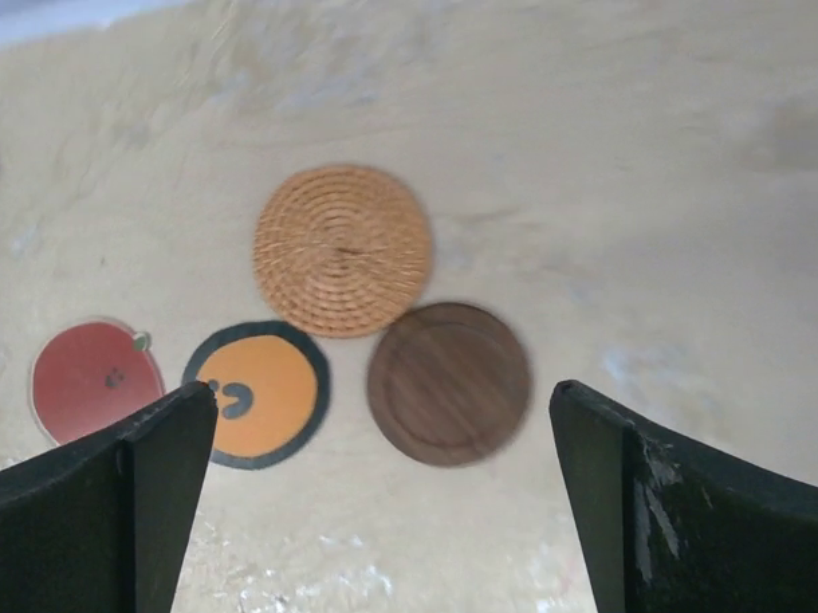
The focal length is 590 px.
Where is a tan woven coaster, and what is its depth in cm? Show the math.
Position in the image: (343, 244)
Endpoints: (254, 251), (431, 251)
Size in the image = 431 − 254 = 177 px
True size ≈ 10.0 cm
Distance = focal length × true size / size in the image = 590 × 10.0 / 177 = 33.3 cm
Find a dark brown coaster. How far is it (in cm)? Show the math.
Position in the image: (451, 376)
Endpoints: (449, 303), (449, 466)
Size in the image = 466 − 303 = 163 px
True size ≈ 8.9 cm
Distance = focal length × true size / size in the image = 590 × 8.9 / 163 = 32.2 cm
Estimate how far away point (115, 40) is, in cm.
33.9
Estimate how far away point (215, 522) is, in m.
0.33
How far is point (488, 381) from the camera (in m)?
0.32
